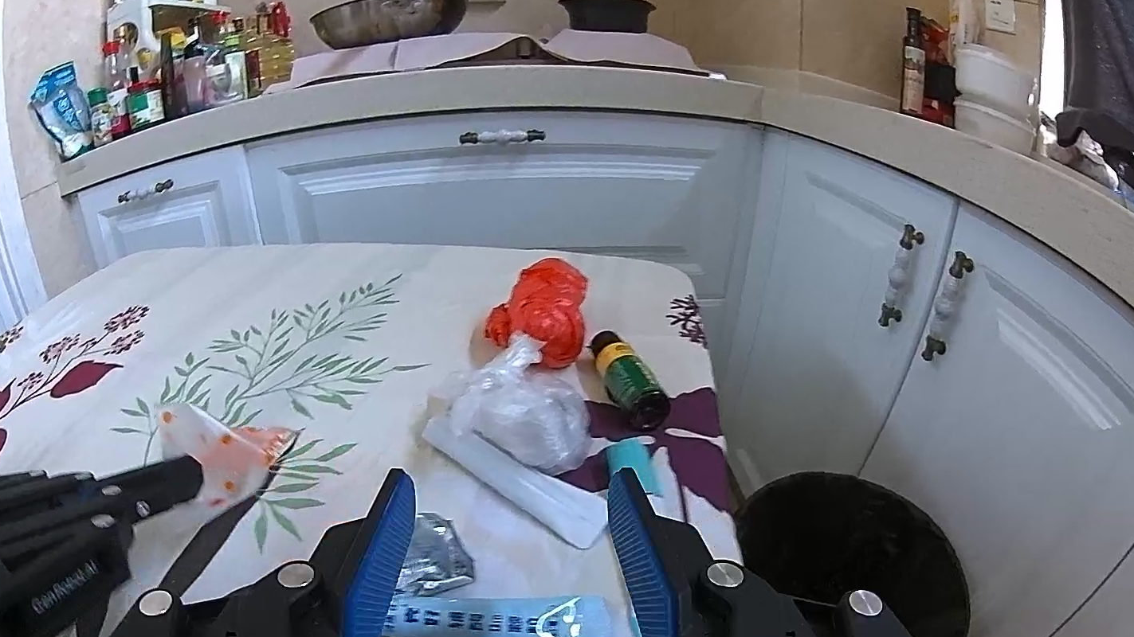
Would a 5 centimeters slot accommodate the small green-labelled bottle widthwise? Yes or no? Yes
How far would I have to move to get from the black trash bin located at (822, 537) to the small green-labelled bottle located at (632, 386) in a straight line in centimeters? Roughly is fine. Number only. 38
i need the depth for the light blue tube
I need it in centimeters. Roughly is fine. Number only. 14
